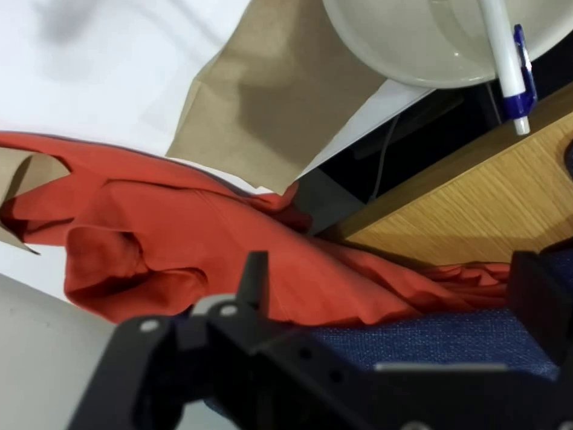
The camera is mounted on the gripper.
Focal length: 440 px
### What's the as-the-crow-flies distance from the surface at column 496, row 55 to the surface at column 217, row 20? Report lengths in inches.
Roughly 6.7 in.

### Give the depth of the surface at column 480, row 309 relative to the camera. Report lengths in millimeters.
Roughly 419 mm.

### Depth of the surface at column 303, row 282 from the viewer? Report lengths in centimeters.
Roughly 40.0 cm.

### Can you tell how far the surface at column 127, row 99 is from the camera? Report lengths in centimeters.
Roughly 34.0 cm.

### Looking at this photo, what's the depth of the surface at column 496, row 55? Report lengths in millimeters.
Roughly 227 mm.

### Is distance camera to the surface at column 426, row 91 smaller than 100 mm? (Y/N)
N.

